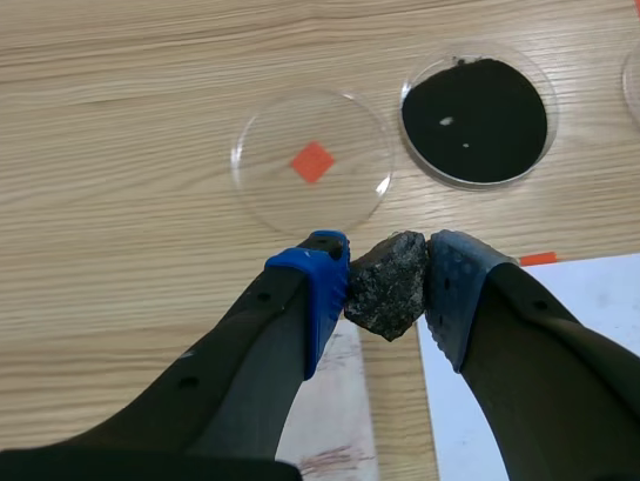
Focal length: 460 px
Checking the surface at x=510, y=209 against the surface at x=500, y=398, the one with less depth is the surface at x=500, y=398.
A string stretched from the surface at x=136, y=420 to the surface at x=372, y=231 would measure 0.194 m.
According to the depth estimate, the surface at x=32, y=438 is 0.236 m from the camera.
